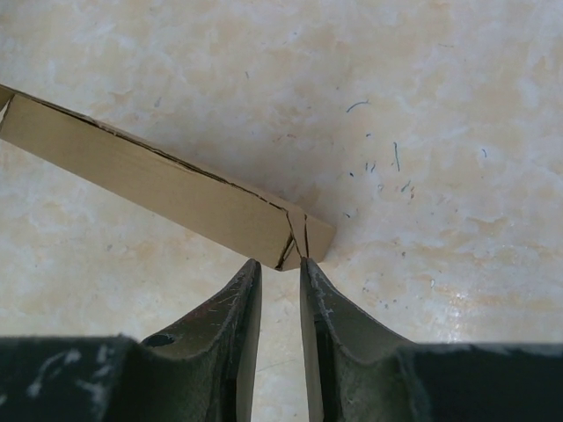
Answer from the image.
Prompt: am i right that the spot at column 355, row 337 is further from camera than the spot at column 110, row 317
Answer yes or no.
Response: No.

Prompt: From the camera, how far is the spot at column 325, row 239? In cm, please. No need to be exact. Number only.
Response: 30

Prompt: Is the spot at column 144, row 18 more distant from the camera than 20 cm? Answer yes or no.
Response: Yes.

Prompt: Please report the distance between the lens and the spot at column 188, row 319. In cm, please. No need to be exact. Number only.
Response: 9

Prompt: Find the distance between the spot at column 110, row 317 and the spot at column 234, row 18. In cm, please. No need to be exact. Number only.
Response: 30

Prompt: Range to the spot at column 284, row 72? In cm, please. No need to be exact. Number only.
Response: 34

Prompt: Looking at this photo, what's the depth of the spot at column 234, row 18? In cm, please. No need to be exact. Number only.
Response: 36

